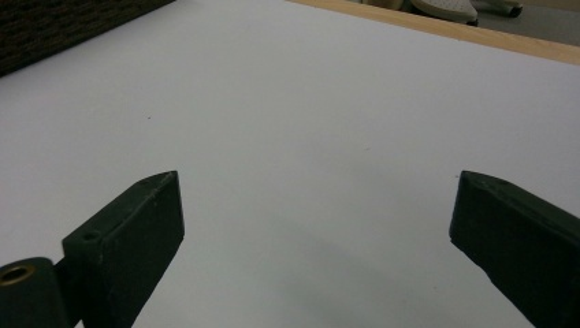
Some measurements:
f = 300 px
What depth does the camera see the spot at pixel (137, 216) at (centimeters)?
It's 6.8 cm away.
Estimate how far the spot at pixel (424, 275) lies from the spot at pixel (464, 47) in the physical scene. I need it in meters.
0.285 m
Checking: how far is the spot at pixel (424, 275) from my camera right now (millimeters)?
Its depth is about 168 mm.
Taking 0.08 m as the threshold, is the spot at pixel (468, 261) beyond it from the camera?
yes
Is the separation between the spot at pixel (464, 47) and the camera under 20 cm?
no
